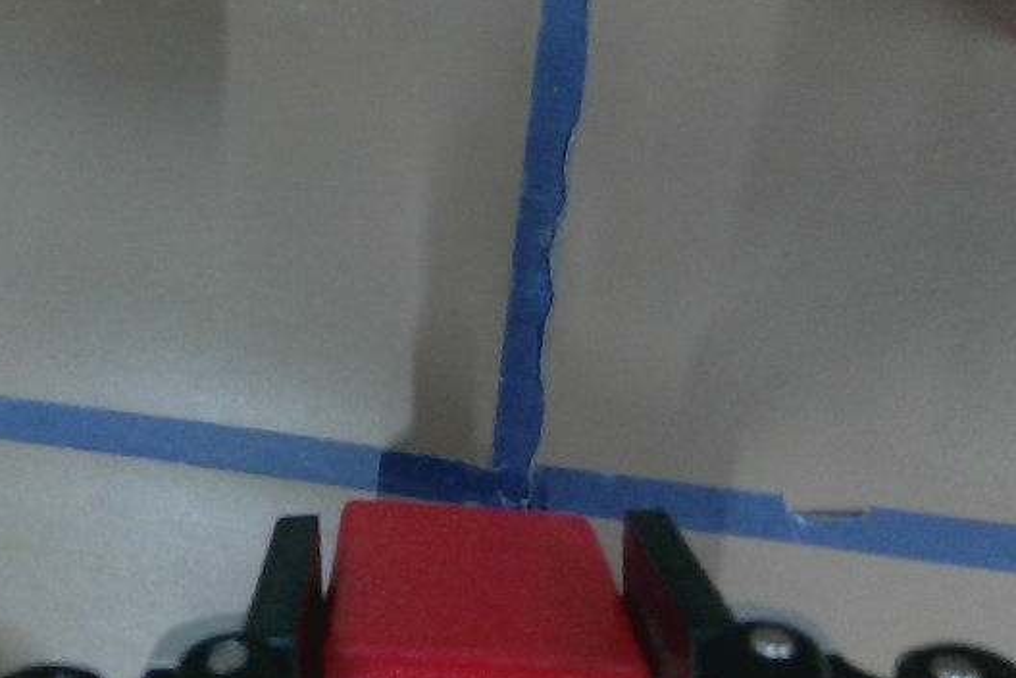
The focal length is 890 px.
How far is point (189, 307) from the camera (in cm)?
18.9
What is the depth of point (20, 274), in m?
0.193
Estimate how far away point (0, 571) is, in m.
0.202
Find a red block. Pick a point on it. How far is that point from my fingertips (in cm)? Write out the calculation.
Where the fingertips would meet: at (469, 561), depth ≈ 16.0 cm
Red block: at (458, 603), depth ≈ 14.3 cm
Ahead = object depth - fingertip depth = 14.3 - 16.0 = -1.7 cm
Right of the fingertips ≈ -0.3 cm
Down from the fingertips ≈ 0.1 cm
Total distance = √(ahead² + right² + down²) = √((-1.7)² + (-0.3)² + 0.1²) = 1.7 cm
